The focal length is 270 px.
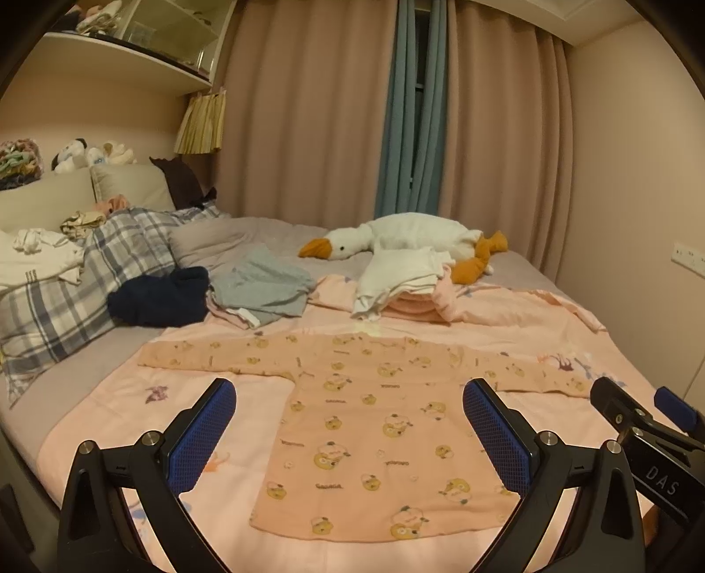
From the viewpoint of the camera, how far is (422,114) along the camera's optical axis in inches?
46.07

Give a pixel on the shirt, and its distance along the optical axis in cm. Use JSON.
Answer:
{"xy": [373, 423], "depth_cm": 37.7}

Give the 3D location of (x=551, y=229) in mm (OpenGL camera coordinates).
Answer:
(1267, 455, -1330)

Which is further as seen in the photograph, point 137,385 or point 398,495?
point 137,385

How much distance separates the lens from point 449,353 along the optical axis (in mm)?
578

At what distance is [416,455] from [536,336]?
22.07 inches

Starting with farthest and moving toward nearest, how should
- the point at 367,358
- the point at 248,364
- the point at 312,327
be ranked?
the point at 312,327 → the point at 367,358 → the point at 248,364

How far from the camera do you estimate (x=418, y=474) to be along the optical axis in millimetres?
291

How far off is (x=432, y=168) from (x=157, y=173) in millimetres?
1425

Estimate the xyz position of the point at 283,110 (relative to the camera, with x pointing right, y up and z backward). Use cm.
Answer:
(-39.3, 109.6, -124.0)

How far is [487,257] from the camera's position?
0.94 meters

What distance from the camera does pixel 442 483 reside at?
0.898 ft

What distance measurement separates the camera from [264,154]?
135.3 cm

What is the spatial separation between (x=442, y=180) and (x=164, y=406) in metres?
1.50

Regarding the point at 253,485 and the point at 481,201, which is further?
the point at 481,201

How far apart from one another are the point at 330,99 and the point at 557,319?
151.1 cm

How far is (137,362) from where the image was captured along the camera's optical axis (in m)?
0.42

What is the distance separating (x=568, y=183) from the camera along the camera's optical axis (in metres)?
1.17
